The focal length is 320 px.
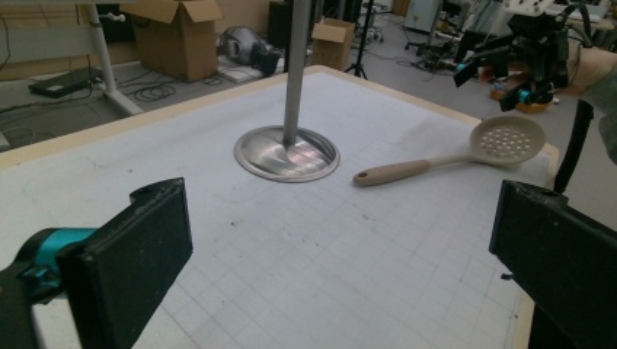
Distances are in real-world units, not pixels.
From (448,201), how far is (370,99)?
324 mm

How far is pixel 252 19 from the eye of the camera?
3067mm

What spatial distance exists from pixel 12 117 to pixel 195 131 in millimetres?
1809

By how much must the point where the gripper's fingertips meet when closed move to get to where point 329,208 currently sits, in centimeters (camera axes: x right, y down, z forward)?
(1.4, 3.2, 25.2)

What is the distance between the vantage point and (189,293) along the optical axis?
10.20 inches

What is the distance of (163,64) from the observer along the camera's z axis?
2280mm

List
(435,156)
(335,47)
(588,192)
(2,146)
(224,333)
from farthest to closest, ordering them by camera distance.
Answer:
(335,47), (588,192), (2,146), (435,156), (224,333)

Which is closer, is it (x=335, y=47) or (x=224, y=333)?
(x=224, y=333)

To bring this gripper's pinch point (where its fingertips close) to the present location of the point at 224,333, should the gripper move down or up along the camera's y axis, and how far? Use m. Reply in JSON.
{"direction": "down", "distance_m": 0.112}

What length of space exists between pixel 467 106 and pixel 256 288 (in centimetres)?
266.4

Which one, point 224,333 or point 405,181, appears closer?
point 224,333

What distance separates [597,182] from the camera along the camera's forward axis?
1.833 metres

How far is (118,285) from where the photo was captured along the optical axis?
0.060 meters

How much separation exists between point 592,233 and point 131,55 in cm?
288.7

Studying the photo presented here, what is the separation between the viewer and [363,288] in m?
0.282

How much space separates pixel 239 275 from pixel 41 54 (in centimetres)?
196.0

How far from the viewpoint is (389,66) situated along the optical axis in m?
3.172

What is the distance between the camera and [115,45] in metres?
2.293

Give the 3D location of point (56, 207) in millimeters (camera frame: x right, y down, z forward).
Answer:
(-257, 33, 318)

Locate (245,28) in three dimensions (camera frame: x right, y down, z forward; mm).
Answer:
(-511, -1176, 2531)

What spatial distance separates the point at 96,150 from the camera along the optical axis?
40.4 centimetres

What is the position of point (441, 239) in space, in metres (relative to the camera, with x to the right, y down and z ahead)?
(0.146, 0.071, 0.346)

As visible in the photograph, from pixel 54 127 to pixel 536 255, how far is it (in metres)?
2.061

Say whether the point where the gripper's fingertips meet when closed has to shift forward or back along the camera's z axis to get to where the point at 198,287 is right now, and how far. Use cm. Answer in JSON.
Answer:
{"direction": "forward", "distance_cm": 15.1}

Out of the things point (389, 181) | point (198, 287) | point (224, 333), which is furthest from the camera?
point (389, 181)

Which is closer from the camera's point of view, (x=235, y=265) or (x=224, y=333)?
(x=224, y=333)

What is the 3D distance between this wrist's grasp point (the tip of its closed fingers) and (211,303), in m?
0.192
